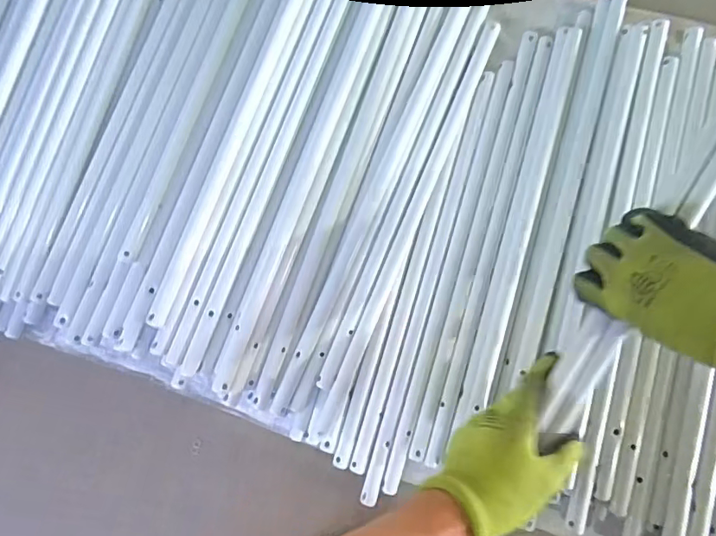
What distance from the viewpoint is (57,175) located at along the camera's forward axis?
0.541 metres

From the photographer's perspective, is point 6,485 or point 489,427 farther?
point 6,485

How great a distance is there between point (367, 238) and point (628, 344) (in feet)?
0.861

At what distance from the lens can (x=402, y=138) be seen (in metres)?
0.518

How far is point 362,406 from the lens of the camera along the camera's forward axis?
0.502 meters

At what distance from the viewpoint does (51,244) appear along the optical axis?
523 mm

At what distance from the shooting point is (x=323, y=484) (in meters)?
0.496

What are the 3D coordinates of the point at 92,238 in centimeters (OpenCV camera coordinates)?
(-26.8, -3.0, 51.1)

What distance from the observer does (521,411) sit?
38.8cm

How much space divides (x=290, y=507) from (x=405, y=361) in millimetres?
181

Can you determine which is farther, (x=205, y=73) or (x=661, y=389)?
(x=205, y=73)

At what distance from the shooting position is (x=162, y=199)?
1.644ft

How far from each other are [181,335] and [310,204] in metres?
0.174

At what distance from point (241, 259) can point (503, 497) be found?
0.985ft

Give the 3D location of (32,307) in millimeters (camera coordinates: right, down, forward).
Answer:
(-334, 40, 518)

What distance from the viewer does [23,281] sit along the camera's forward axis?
516mm

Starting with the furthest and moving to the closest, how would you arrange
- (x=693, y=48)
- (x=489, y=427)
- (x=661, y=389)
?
(x=693, y=48) → (x=661, y=389) → (x=489, y=427)

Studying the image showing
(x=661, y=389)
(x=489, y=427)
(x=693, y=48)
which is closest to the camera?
(x=489, y=427)

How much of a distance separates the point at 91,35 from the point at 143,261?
29.5 cm

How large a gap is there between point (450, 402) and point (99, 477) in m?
0.386

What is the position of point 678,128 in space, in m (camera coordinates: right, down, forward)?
(0.311, -0.136, 0.491)

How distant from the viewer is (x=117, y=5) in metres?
0.582

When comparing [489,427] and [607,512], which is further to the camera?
[607,512]
